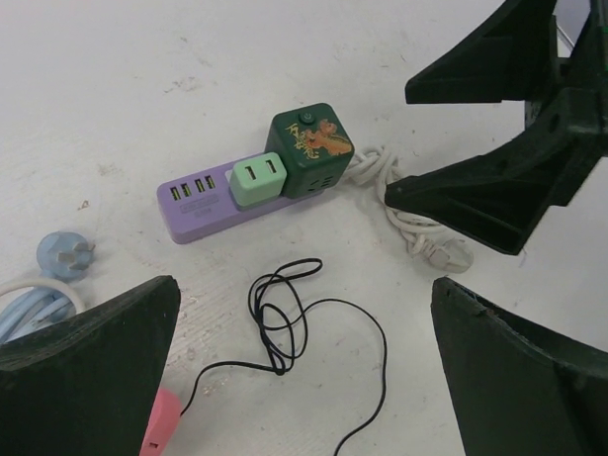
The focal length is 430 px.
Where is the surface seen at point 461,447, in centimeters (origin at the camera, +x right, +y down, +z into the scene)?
(14.5, 20.3, 38.4)

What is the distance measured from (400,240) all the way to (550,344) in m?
0.361

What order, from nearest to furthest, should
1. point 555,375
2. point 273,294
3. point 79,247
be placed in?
point 555,375 → point 79,247 → point 273,294

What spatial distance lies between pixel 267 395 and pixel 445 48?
46.5cm

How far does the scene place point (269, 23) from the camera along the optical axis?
1.616 feet

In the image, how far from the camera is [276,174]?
1.141ft

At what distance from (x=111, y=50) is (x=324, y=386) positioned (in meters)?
0.386

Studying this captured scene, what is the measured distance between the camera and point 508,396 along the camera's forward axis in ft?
0.276

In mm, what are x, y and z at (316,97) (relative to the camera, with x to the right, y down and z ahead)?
(15, -144, 474)

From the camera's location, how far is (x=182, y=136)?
423 mm

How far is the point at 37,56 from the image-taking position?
0.416 meters

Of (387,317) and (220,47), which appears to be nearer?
(387,317)

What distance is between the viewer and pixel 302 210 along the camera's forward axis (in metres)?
0.426

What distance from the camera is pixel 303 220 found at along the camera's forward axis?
423 mm

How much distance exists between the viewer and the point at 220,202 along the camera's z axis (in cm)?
37.6

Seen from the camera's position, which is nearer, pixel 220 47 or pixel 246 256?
pixel 246 256

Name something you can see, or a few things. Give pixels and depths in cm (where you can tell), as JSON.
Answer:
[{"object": "loose black wire", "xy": [297, 310]}, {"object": "purple USB block", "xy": [192, 206], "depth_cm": 37.0}, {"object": "dark green cube socket", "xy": [311, 148], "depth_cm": 34.5}, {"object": "white cord", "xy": [415, 230]}]

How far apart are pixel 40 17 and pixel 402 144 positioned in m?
0.392
